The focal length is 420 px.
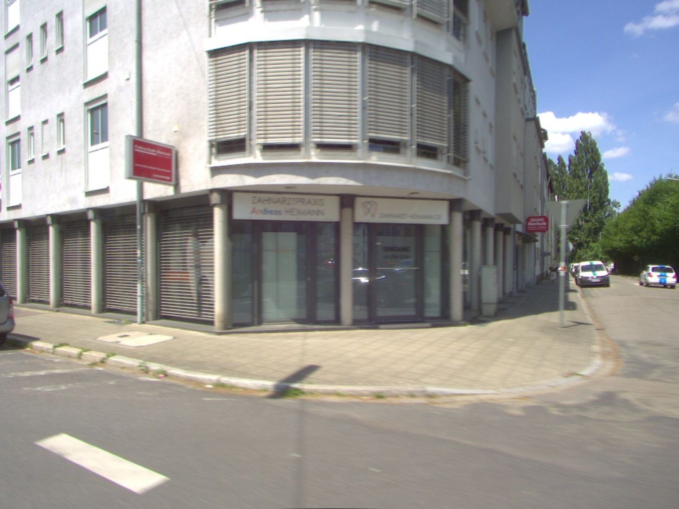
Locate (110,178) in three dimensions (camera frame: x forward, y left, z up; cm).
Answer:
(1033, 574, 183)

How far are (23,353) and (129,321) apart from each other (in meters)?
2.57

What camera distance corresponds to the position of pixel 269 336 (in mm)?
8008

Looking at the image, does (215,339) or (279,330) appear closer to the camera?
(215,339)

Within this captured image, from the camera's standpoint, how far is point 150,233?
959cm

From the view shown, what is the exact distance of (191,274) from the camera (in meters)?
9.18

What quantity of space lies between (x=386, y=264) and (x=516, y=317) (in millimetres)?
4289

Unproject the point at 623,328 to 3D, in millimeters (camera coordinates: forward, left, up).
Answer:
(10496, -7024, -1763)

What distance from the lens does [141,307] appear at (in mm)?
9404

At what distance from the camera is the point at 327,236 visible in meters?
10.4

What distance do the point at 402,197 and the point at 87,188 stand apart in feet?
27.3

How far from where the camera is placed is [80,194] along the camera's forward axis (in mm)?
11174

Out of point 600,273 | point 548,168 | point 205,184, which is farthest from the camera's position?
point 548,168

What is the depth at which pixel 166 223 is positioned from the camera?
981 centimetres

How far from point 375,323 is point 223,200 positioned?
4.11 meters

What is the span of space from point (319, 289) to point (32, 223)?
10.9 meters

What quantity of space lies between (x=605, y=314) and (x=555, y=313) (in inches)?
89.2

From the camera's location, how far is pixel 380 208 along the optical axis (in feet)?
30.0

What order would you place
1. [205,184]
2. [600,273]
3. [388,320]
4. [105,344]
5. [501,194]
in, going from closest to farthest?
[105,344]
[205,184]
[388,320]
[501,194]
[600,273]

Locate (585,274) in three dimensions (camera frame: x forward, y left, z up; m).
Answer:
(29.65, -17.23, -1.36)

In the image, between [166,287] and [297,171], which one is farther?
[166,287]

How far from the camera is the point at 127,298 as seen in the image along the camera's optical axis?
10.7 metres

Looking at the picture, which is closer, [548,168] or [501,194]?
[501,194]
